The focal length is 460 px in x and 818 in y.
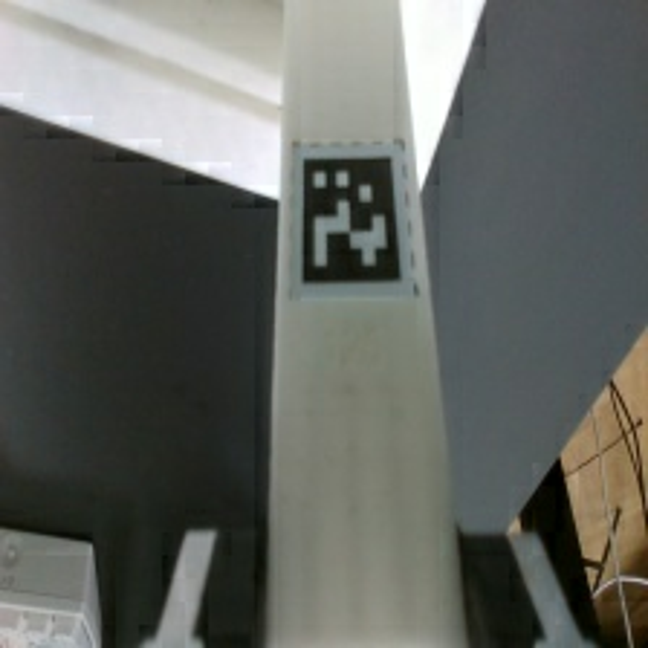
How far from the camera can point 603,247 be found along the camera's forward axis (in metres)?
0.243

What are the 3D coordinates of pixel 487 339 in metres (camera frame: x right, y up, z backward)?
(0.095, -0.007, -0.273)

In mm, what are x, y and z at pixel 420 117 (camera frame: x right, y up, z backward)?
(34, 41, -167)

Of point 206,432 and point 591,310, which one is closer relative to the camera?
point 591,310

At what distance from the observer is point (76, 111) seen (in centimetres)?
16.0

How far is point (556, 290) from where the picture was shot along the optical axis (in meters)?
0.256

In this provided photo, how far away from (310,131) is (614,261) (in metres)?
0.223

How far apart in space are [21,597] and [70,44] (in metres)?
0.293

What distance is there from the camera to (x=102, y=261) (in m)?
0.233

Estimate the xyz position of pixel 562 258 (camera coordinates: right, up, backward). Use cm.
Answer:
(12.5, 1.8, -24.5)

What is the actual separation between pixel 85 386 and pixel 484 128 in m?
0.240

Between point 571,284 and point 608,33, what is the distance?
89mm

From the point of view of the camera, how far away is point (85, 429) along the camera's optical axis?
0.299 m

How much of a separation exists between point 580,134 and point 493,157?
0.127ft

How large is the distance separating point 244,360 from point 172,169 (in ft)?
0.277

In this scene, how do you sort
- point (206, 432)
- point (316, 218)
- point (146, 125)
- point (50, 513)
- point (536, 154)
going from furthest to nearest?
point (50, 513)
point (206, 432)
point (536, 154)
point (146, 125)
point (316, 218)

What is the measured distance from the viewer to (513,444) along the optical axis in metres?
0.326

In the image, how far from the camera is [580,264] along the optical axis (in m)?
0.248

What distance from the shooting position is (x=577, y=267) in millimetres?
249

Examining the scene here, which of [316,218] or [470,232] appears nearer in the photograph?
[316,218]

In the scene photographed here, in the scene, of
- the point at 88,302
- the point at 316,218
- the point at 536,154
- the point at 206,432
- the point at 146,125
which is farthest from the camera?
the point at 206,432

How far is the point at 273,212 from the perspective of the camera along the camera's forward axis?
223mm

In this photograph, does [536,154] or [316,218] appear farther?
[536,154]
